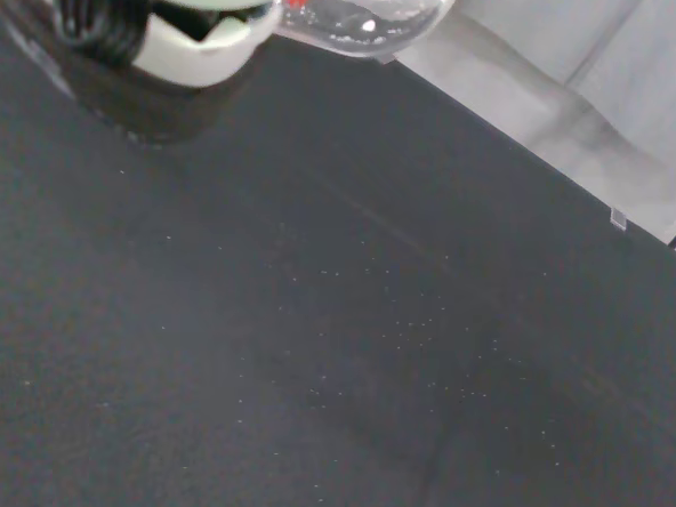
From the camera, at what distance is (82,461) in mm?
250

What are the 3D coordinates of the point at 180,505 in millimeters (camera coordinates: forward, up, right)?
(254, -91, -57)

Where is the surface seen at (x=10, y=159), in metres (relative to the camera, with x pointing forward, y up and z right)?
(0.350, 0.046, -0.161)

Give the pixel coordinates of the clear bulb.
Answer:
(368, 17)

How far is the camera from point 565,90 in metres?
0.873

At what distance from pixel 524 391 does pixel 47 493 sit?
0.268 metres

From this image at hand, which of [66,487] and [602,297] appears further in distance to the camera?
[602,297]

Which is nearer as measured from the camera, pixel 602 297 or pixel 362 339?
pixel 362 339

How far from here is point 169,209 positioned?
0.379m

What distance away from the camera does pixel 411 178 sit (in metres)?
0.547

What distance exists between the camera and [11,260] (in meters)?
0.302

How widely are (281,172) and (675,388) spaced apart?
317 millimetres

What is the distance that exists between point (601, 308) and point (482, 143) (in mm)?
219

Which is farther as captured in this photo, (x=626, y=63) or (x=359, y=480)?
(x=626, y=63)

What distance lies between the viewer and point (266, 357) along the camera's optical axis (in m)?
0.329

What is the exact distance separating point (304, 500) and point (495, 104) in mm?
714

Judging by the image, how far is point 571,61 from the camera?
0.846m

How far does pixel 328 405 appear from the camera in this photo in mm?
324
